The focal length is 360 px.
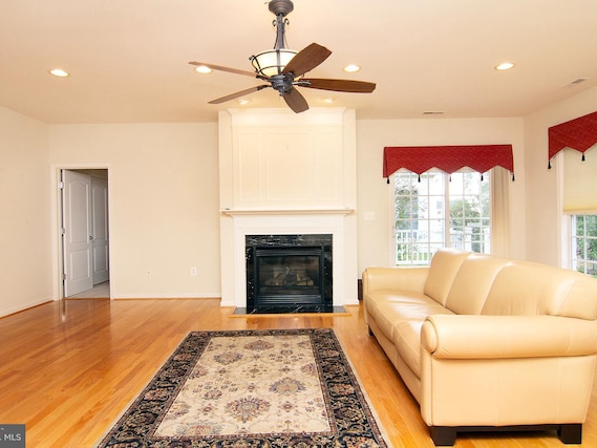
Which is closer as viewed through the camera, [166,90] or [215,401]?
[215,401]

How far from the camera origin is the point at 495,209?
17.6ft

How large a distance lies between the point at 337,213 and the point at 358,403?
2780 mm

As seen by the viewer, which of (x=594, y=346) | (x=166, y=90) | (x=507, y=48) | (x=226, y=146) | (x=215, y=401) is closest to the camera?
(x=594, y=346)

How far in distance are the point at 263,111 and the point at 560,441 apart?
4223 millimetres

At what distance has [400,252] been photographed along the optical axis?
5.43 meters

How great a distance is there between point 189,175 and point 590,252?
17.5 ft

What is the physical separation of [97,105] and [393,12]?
370 cm

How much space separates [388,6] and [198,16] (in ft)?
4.35

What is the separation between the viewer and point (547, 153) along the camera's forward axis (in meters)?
4.92

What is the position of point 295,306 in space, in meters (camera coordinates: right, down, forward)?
(-0.05, 1.09, 4.69)

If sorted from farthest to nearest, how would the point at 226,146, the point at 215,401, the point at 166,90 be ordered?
the point at 226,146 > the point at 166,90 > the point at 215,401

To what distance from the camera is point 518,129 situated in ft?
17.6

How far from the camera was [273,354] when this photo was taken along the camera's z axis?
3.04 metres

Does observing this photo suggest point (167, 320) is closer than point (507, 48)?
No

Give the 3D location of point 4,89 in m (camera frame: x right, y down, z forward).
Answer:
(-3.21, -1.47, 3.80)

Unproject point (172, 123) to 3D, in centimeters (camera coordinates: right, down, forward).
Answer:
(-189, -151, 527)

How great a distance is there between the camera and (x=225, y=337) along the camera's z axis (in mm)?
3521

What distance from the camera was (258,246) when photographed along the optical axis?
15.6 ft

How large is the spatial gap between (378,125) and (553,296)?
155 inches

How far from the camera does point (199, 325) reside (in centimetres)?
392

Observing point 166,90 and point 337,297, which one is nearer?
point 166,90

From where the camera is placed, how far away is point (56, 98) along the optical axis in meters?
4.09
